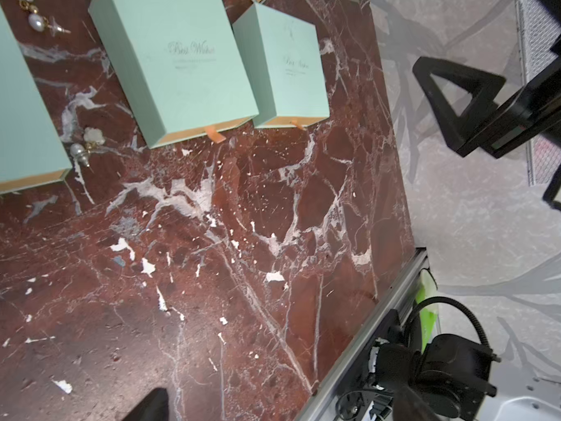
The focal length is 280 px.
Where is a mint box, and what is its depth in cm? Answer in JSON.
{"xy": [168, 41], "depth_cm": 18.9}
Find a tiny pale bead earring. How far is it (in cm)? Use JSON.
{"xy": [39, 24], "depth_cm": 16.5}
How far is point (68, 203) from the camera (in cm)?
17.6
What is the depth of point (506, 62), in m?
0.454
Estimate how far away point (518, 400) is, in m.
0.301
